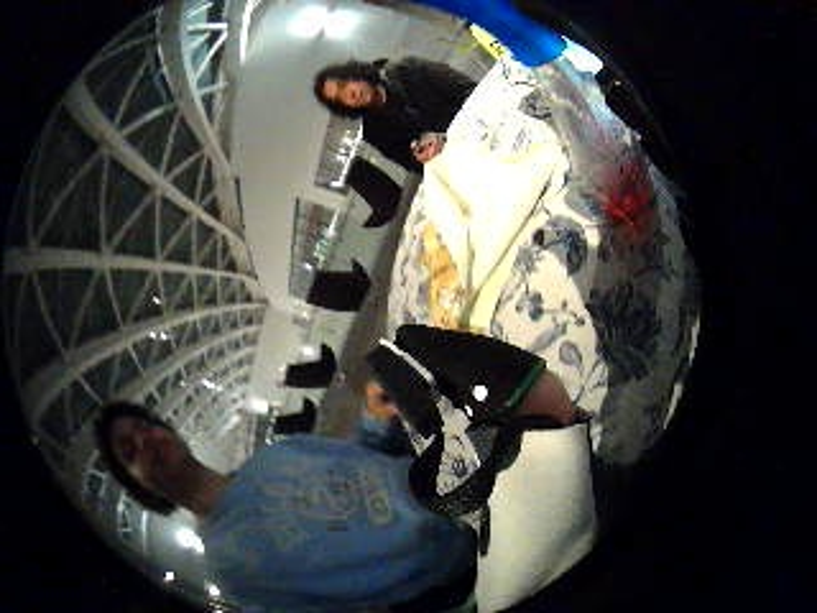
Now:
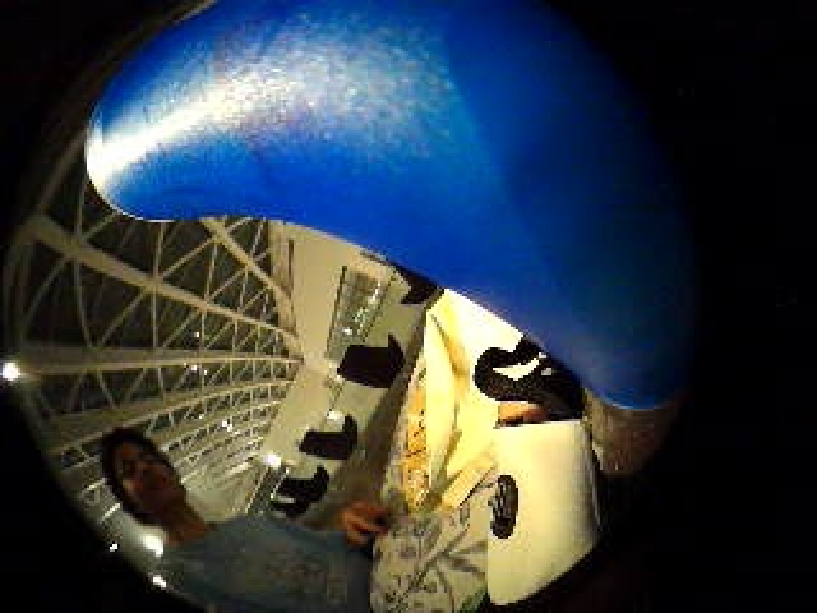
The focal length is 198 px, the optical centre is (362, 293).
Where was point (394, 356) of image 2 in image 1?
[359, 278]
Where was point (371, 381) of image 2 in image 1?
[341, 306]
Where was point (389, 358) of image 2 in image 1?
[355, 281]
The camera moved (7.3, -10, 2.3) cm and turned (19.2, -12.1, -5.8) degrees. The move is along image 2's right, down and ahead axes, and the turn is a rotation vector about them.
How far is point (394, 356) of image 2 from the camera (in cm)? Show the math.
Same point in image 1: (359, 278)
Lens distortion: small
Without the rotation = (359, 278) rotated by (-19.2, 12.1, 5.8) degrees = (400, 348)
Parallax in y = 348 - 356 = -8 px, too small to triangulate
Depth by eye ≈ 226.8 cm
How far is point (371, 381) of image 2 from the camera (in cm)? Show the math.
Same point in image 1: (341, 306)
Lens distortion: small
Without the rotation = (341, 306) rotated by (-19.2, 12.1, 5.8) degrees = (378, 377)
Parallax in x = 378 - 371 = 7 px, too small to triangulate
Depth by eye ≈ 200.5 cm
